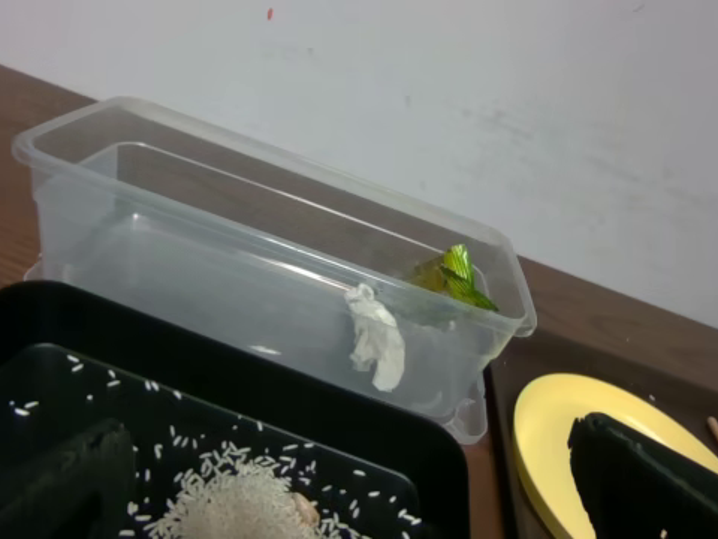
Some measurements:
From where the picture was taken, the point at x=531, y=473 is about 31 centimeters away.
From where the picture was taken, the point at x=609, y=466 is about 8 centimeters away.
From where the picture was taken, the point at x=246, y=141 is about 38 centimeters away.
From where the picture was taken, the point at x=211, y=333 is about 31 centimeters away.
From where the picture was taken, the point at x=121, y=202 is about 26 centimeters away.
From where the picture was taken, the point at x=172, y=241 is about 27 centimeters away.
